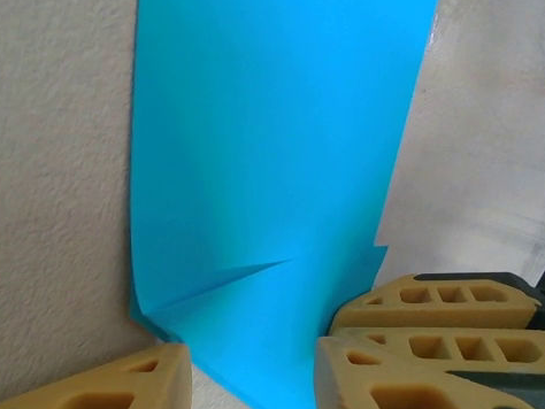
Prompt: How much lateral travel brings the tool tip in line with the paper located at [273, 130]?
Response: right by 0.5 centimetres

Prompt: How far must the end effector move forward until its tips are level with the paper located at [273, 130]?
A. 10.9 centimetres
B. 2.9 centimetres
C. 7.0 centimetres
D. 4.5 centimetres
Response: B.

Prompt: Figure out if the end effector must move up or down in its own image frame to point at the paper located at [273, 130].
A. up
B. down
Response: A.

